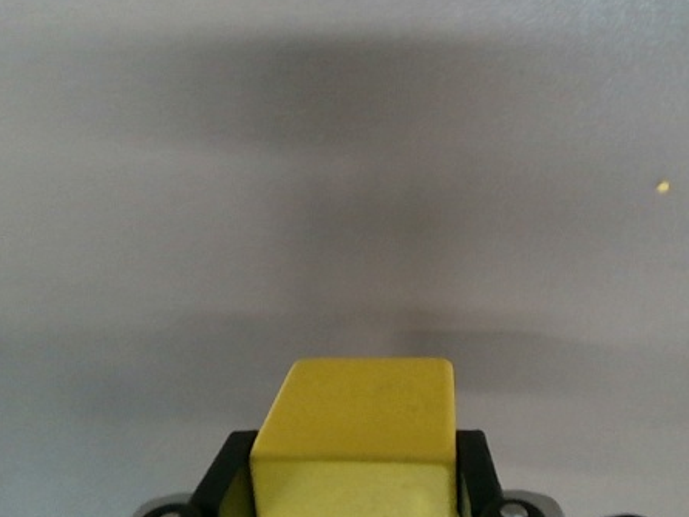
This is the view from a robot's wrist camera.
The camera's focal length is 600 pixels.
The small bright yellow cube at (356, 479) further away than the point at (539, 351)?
No
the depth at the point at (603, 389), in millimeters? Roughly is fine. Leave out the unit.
205
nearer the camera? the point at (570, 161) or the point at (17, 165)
point at (570, 161)
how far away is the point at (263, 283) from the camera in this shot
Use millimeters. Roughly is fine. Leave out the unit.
218
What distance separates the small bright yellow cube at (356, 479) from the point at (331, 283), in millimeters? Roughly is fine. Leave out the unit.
87
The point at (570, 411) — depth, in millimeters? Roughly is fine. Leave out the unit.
210
